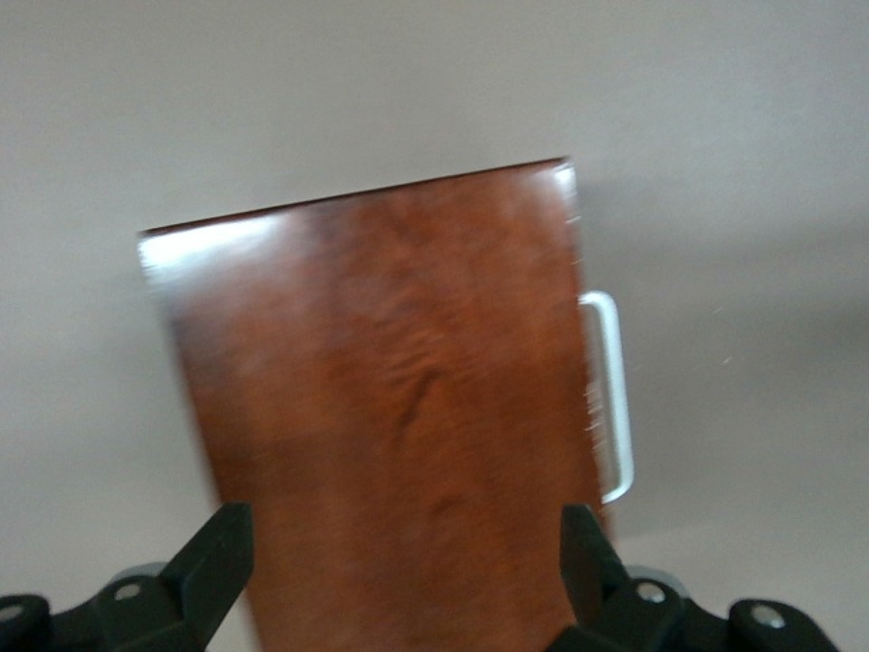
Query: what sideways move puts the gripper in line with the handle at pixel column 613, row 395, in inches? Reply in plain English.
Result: The left/right displacement of the handle at pixel column 613, row 395 relative to the tool tip is 8 in right.
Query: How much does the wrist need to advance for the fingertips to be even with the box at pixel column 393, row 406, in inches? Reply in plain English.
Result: The remaining forward travel before the fingers are even with the box at pixel column 393, row 406 is 7 in.
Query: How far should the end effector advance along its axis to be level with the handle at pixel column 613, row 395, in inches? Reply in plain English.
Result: Along where the gripper points, the separation between its tips and the handle at pixel column 613, row 395 is 16 in.
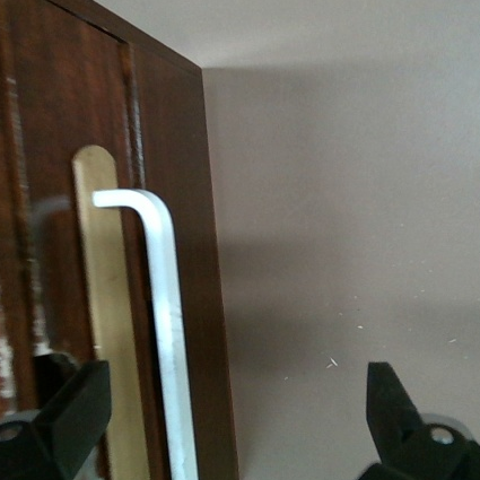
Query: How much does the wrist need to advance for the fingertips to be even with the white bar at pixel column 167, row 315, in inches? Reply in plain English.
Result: The remaining forward travel before the fingers are even with the white bar at pixel column 167, row 315 is 1 in.
